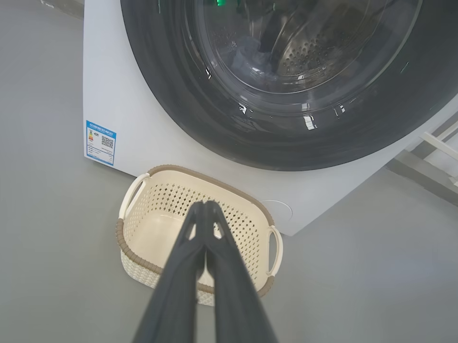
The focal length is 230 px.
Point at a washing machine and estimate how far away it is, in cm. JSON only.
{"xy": [270, 93], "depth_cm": 39.2}
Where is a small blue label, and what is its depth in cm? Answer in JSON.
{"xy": [100, 137], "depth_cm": 48.3}
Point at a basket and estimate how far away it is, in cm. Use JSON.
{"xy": [166, 189], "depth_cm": 49.9}
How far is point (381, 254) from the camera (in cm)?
71.8
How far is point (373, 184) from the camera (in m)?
1.01
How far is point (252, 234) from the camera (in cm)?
50.7
